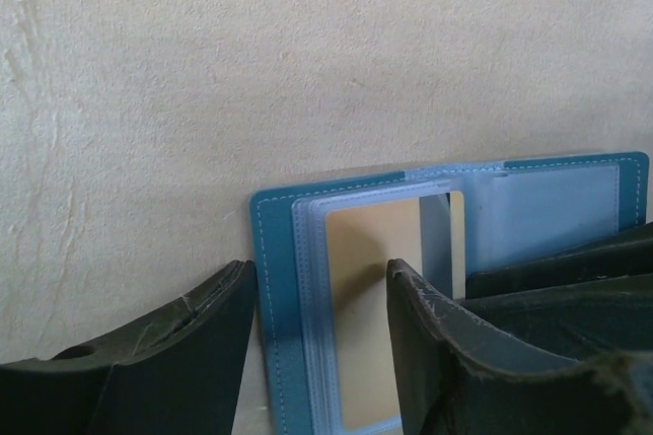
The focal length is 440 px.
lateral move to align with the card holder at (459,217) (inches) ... right: 2.1
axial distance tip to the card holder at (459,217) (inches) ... 1.0
